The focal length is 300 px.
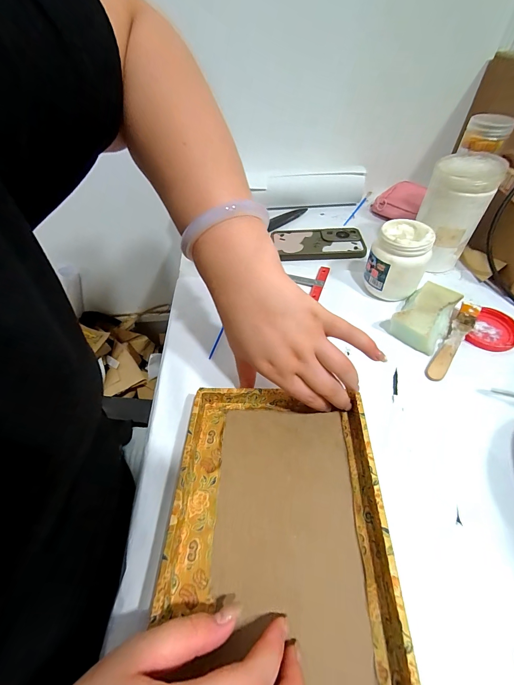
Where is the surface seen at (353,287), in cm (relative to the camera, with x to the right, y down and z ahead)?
(14.8, -8.5, 44.9)

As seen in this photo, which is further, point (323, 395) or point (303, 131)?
point (303, 131)

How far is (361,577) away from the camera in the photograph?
8.98 inches

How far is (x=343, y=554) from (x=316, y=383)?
135mm

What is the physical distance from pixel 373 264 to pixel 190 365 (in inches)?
11.02

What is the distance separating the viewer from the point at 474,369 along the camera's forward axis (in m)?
0.34

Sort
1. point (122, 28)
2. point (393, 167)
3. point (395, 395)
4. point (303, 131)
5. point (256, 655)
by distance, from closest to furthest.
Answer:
point (256, 655) → point (122, 28) → point (395, 395) → point (303, 131) → point (393, 167)

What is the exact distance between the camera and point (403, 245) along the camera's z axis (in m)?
0.36

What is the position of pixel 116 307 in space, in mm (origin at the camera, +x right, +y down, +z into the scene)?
(-410, -103, 884)

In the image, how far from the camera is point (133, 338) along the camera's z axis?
2.797 ft

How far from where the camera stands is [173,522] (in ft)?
0.79

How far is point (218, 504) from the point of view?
269mm

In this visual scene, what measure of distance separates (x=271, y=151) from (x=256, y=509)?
24.07 inches

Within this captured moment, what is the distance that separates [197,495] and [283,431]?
0.10 m

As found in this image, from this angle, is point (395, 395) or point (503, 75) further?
point (503, 75)

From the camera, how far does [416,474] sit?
27.9 cm

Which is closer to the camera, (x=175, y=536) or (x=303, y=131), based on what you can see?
(x=175, y=536)

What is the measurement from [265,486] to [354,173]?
57.8 centimetres

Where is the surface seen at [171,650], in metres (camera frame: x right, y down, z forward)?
(-0.050, 0.184, 0.183)

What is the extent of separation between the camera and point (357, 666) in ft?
0.66

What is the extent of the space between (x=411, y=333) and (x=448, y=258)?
0.18 m

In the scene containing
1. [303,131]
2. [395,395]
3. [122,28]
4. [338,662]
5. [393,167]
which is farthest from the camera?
[393,167]

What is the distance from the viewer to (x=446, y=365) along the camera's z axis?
34.5cm
